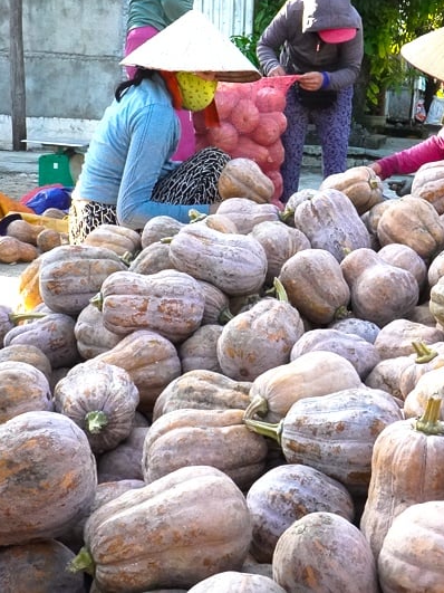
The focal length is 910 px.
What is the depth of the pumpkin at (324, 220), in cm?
343.4
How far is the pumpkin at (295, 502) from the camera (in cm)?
193.8
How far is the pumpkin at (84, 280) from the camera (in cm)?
304.7
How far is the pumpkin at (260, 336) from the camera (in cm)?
259.8
